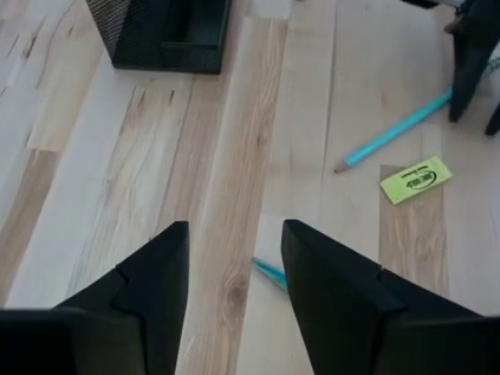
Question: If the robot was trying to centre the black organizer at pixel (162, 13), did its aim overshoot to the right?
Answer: yes

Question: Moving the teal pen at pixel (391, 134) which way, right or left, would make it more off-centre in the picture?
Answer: right

